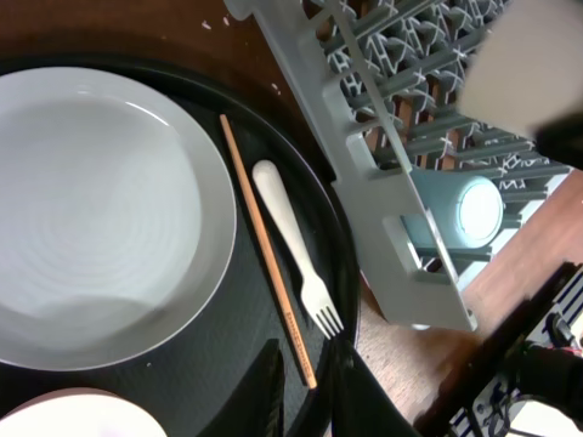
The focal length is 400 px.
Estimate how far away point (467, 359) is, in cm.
46.1
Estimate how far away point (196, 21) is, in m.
0.302
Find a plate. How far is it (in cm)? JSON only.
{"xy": [81, 213], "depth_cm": 25.8}
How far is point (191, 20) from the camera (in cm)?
30.0
